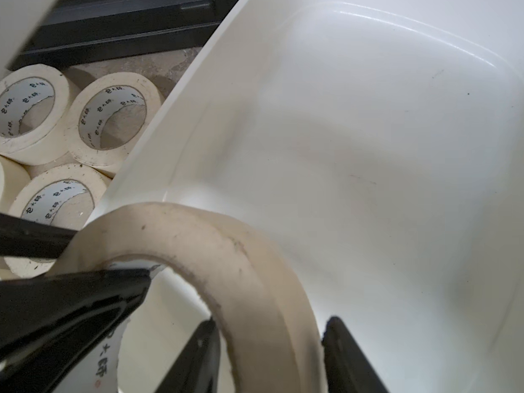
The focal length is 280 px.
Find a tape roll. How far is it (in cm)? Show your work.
Pixel: (35, 83)
Edges: (16, 161), (36, 65)
Span in pixels = √((36 − 16)² + (161 − 65)²) = 98 px
Real span ≈ 11.9 cm
Depth = focal length × real span ÷ span in pixels = 280 × 11.9 ÷ 98 = 34.0 cm
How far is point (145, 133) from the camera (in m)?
0.246
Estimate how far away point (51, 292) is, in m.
0.084
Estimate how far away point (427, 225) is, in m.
0.284
